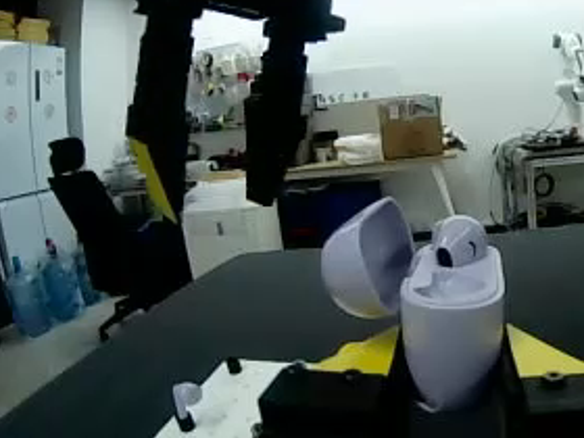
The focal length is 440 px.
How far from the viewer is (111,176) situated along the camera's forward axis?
3233 millimetres

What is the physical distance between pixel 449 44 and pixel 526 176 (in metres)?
1.298

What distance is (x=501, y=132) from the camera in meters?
2.711

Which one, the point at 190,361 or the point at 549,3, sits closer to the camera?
the point at 190,361

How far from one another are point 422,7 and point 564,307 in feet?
9.761

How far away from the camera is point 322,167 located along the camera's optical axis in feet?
8.549

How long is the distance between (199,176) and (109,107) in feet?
4.375

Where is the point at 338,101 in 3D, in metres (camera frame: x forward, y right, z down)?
(3.060, 0.317, -0.833)

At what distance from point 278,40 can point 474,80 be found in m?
2.943

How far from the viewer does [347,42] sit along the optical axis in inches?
118.82

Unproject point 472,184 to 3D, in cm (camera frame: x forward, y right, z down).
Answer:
(285.1, 124.0, -23.2)

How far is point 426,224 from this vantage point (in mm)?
3024

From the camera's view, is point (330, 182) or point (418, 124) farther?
point (330, 182)

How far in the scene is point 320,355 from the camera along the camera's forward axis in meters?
0.372

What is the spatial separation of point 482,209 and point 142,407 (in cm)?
292.9

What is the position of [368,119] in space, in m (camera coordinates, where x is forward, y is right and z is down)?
(2.894, 0.504, -0.667)

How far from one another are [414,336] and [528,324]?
302 millimetres

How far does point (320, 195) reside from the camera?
281.0 cm

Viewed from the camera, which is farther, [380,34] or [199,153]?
[199,153]

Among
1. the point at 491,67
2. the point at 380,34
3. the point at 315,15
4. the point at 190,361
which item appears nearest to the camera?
the point at 315,15

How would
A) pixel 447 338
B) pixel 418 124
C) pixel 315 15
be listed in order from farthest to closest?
pixel 418 124
pixel 315 15
pixel 447 338

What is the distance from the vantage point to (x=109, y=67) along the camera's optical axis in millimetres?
3562

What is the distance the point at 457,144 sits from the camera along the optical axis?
2.637m
